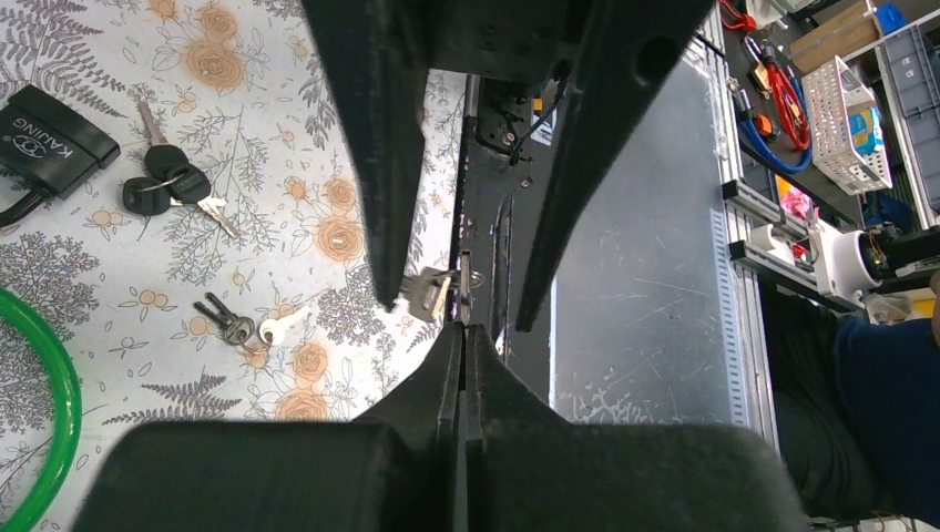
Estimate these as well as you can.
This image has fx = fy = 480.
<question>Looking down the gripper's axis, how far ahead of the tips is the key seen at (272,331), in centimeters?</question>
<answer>That'd be 11.4 centimeters.</answer>
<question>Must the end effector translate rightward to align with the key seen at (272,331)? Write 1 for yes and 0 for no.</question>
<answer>0</answer>
